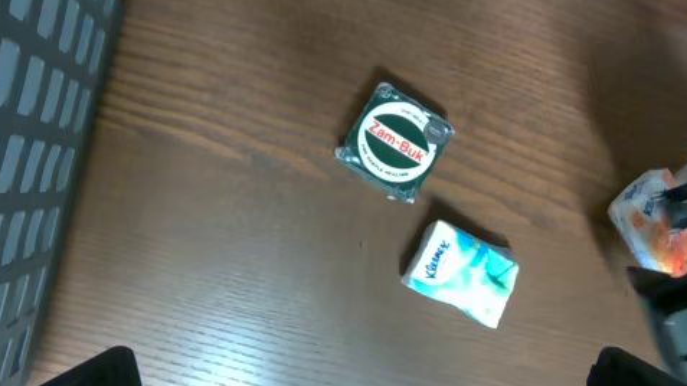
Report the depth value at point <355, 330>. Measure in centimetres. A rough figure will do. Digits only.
34
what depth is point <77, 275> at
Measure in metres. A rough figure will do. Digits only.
0.32
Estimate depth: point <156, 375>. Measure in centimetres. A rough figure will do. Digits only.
33
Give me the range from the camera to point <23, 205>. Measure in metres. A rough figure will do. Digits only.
0.24
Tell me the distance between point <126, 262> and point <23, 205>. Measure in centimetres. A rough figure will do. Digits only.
10
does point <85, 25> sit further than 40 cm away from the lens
no
